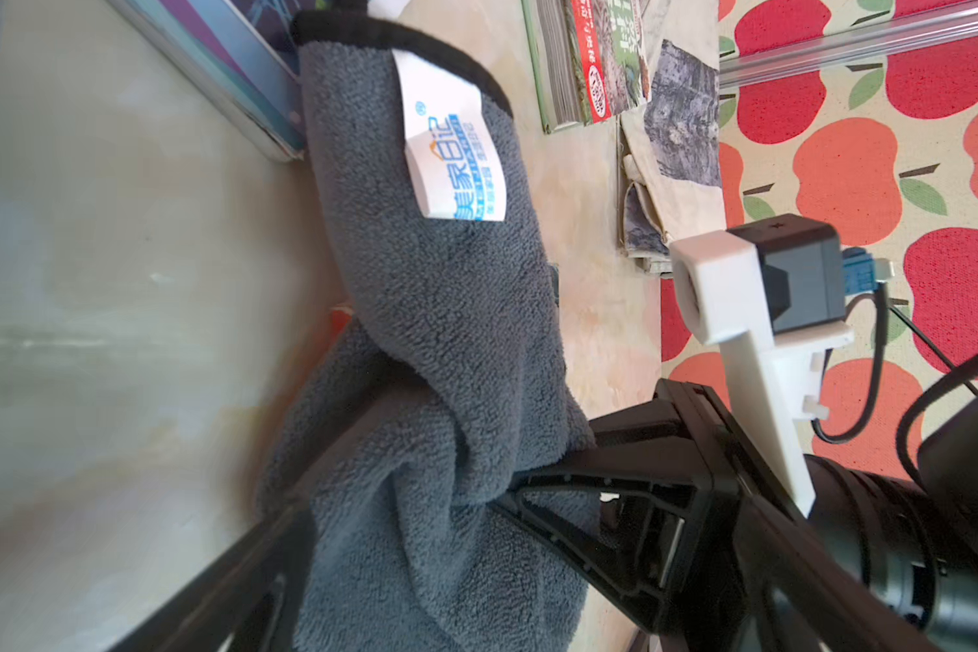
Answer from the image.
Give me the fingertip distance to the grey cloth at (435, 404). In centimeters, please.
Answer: 4.0
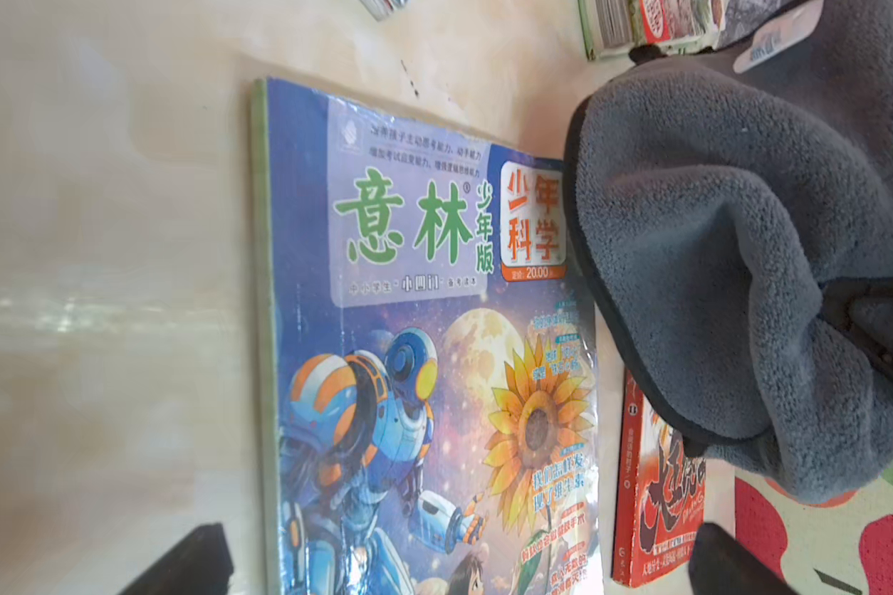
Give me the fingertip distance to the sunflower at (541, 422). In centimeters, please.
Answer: 15.1
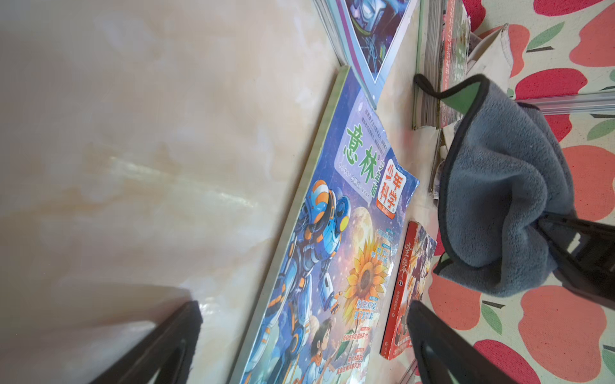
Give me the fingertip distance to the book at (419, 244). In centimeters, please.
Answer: 35.1
